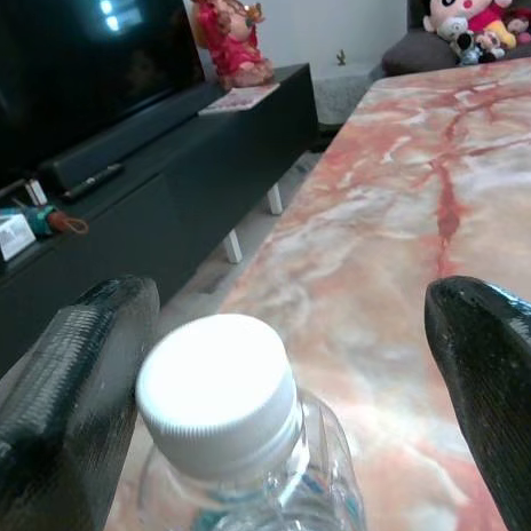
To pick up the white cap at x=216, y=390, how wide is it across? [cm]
2.5 centimeters.
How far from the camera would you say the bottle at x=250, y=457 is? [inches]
3.0 inches.
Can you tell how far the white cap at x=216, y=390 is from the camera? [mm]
76 millimeters.
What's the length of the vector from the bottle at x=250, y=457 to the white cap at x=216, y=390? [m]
0.012 meters.
